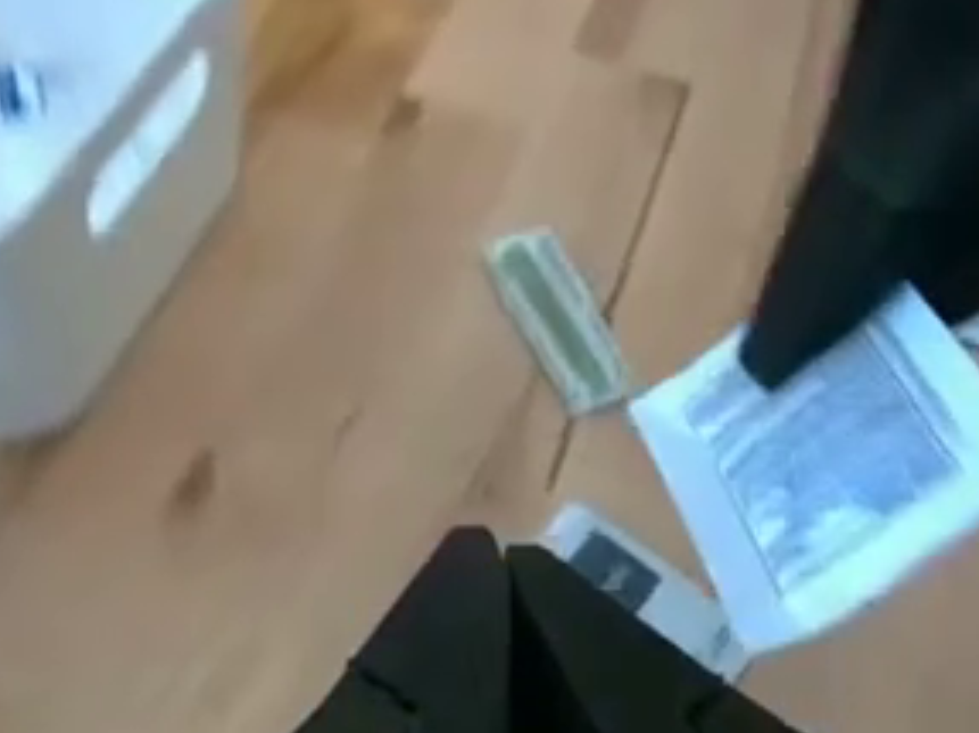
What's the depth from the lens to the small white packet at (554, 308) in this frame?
12.2 inches
